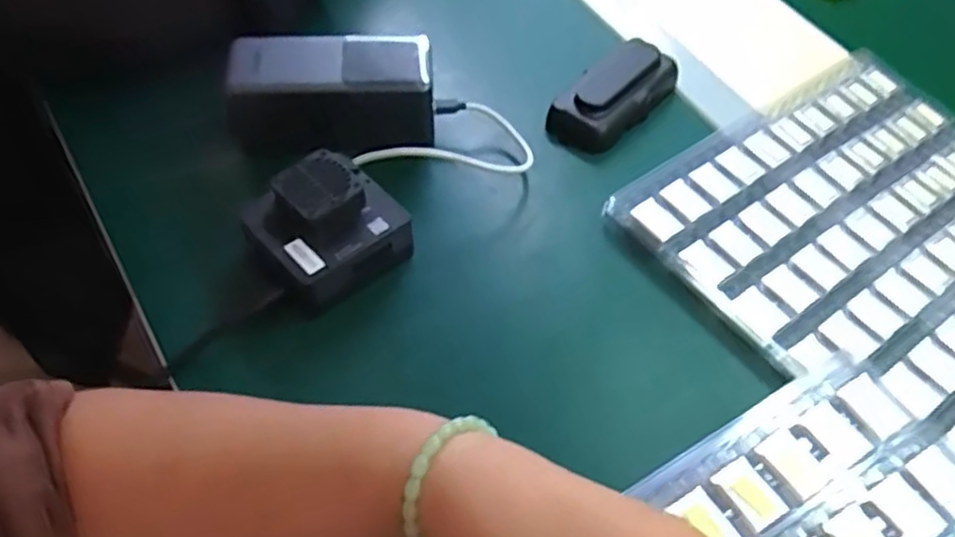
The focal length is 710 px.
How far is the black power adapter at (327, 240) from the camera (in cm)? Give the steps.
Edges: (260, 267), (386, 191)
True size ≈ 8.7 cm
Size in pixels = √((386 - 260)² + (267 - 191)²) = 147 px
Depth = focal length × true size / size in pixels = 710 × 8.7 / 147 = 42.0 cm
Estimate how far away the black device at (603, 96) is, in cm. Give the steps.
Edges: (561, 145), (661, 52)
True size ≈ 9.7 cm
Size in pixels = √((661 - 561)² + (145 - 52)²) = 137 px
Depth = focal length × true size / size in pixels = 710 × 9.7 / 137 = 50.3 cm
